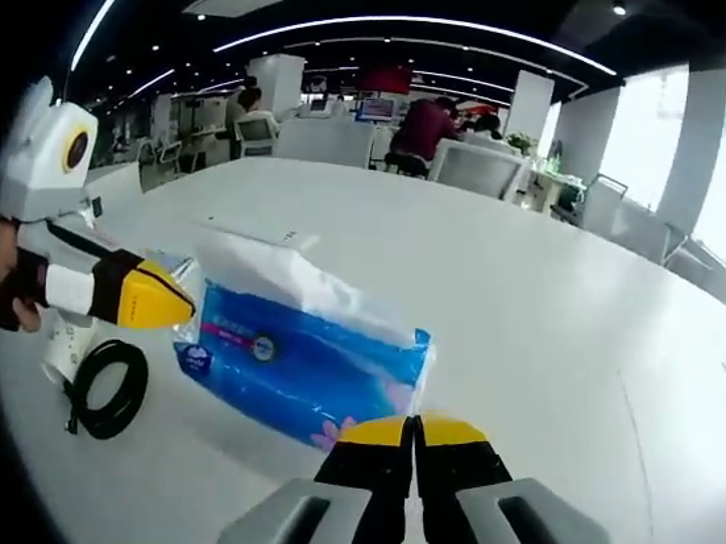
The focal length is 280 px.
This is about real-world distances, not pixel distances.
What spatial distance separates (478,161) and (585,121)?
3614 millimetres

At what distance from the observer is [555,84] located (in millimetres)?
3143

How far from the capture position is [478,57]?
3502 mm

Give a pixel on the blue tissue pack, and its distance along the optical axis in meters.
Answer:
(303,372), 0.143 meters

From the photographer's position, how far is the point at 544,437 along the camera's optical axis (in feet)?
0.56

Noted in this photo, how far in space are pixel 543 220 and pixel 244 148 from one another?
284.0cm

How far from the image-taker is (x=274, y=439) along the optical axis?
6.71 inches

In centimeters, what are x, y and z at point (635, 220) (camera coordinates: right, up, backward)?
(173.1, 38.5, -113.0)

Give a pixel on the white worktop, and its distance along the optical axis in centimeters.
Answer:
(580, 352), 26.0 centimeters

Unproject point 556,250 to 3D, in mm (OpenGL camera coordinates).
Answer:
(447, 57, -536)

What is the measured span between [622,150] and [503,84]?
9.416 ft

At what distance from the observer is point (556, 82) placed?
3070 millimetres

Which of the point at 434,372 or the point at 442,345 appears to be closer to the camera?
the point at 434,372

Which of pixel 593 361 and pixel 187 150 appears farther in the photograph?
pixel 187 150

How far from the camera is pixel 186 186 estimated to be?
698mm

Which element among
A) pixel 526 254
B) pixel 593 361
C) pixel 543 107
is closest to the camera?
pixel 593 361

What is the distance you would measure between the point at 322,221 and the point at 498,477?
0.48 m

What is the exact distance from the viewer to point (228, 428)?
171 mm

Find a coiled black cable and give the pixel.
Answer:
(102, 389)

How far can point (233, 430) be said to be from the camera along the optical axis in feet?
0.56
